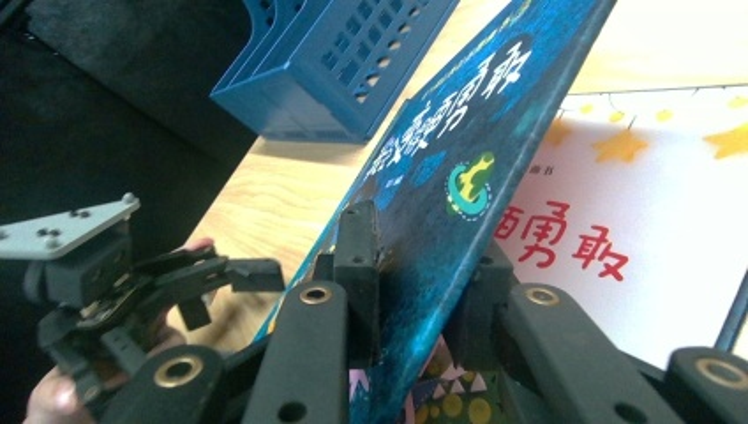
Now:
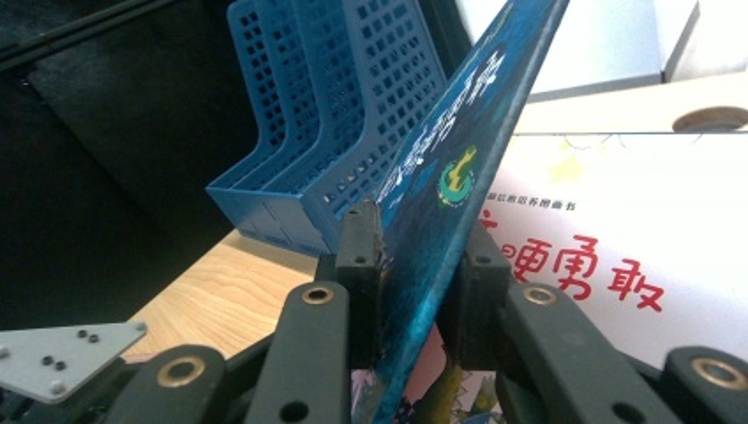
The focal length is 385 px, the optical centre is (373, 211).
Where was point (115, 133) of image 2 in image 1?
[134, 69]
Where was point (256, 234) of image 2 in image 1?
[275, 133]
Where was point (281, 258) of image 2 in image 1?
[303, 154]
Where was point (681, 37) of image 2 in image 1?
out of view
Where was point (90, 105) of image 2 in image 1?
[99, 44]
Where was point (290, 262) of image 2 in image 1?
[312, 155]
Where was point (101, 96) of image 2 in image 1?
[105, 31]
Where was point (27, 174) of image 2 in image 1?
[72, 130]
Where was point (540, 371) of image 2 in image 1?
on the gripper
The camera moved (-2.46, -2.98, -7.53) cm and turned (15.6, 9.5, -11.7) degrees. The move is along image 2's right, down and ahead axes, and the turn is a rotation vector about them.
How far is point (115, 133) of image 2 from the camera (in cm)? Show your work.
Match in image 1: (134, 69)
Lens distortion: small
Without the rotation = (134, 69) rotated by (-15.6, -9.5, 11.7) degrees = (86, 117)
Parallax in x = 86 − 115 = -29 px
Pixels from centre = 86 − 373 = -287 px
Depth = (focal length × move right − pixels from centre × move ahead) ÷ parallax = (385 × (-2.46) − (-287) × (-7.53)) ÷ (-29) = (-947.1 − 2161.11) ÷ (-29) = -3108.21 ÷ (-29) = 107.2 cm
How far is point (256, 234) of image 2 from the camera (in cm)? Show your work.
Match in image 1: (275, 133)
Lens distortion: small
Without the rotation = (275, 133) rotated by (-15.6, -9.5, 11.7) degrees = (215, 212)
Parallax in x = 215 − 256 = -41 px
Pixels from centre = 215 − 373 = -158 px
Depth = (focal length × move right − pixels from centre × move ahead) ÷ parallax = (385 × (-2.46) − (-158) × (-7.53)) ÷ (-41) = (-947.1 − 1189.74) ÷ (-41) = -2136.84 ÷ (-41) = 52.1 cm
